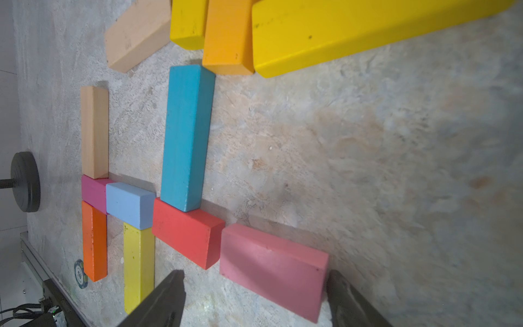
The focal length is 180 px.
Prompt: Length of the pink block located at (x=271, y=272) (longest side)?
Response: about 6.0 cm

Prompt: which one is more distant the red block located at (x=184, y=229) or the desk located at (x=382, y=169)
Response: the red block

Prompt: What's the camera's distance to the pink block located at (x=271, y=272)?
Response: about 9.7 cm

